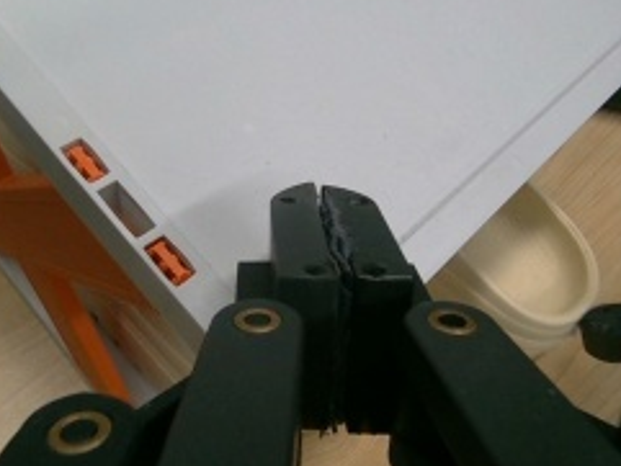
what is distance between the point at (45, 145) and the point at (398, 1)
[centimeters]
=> roughly 10.6 cm
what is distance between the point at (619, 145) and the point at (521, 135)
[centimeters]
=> roughly 35.1 cm
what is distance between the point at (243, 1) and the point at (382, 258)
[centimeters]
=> roughly 8.7 cm
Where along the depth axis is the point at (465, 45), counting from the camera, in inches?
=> roughly 6.3 in
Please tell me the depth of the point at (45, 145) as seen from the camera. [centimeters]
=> roughly 10.3 cm
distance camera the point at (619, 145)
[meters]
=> roughly 0.446 m
